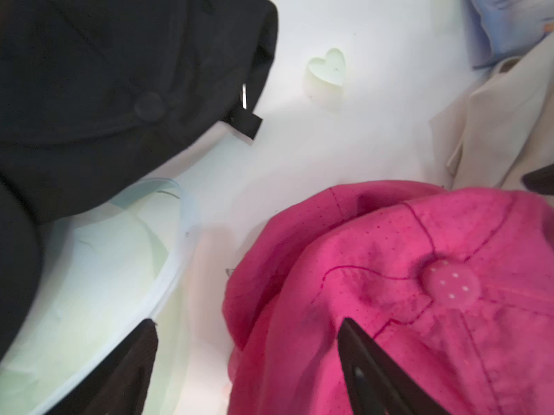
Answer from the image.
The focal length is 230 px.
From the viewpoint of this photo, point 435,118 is 9 inches away.
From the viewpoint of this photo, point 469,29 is 10 inches away.
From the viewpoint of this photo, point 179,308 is 7 inches away.
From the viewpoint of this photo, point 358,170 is 8 inches away.
